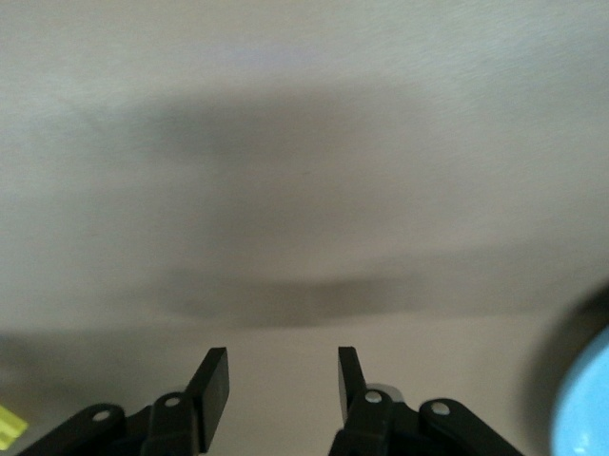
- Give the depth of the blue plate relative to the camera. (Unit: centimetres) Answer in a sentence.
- From the lens, the blue plate is about 19.8 centimeters away.
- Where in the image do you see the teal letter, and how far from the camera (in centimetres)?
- I can't see the teal letter here.
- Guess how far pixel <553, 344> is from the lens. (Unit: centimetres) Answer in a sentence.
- Seen from the camera, pixel <553, 344> lies at a depth of 20.0 centimeters.
